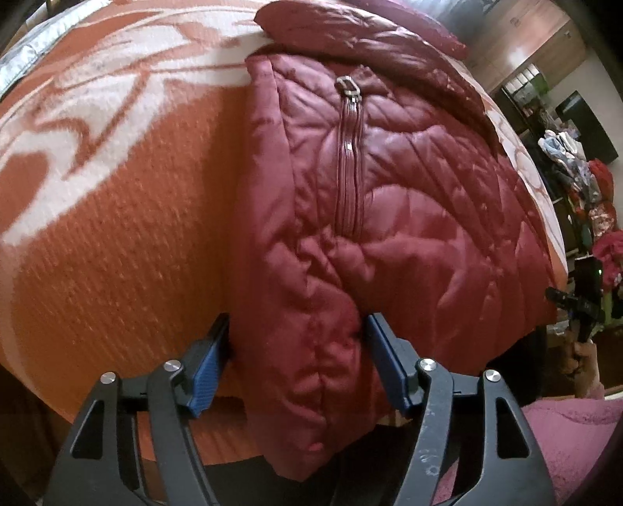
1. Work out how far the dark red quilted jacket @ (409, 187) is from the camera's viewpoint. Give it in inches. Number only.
6
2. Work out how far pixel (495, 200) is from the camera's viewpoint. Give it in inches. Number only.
8
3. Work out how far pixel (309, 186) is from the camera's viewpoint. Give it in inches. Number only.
4
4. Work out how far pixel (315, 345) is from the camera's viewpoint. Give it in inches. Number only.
4
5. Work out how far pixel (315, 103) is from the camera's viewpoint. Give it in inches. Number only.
6
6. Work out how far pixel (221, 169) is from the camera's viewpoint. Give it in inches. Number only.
6
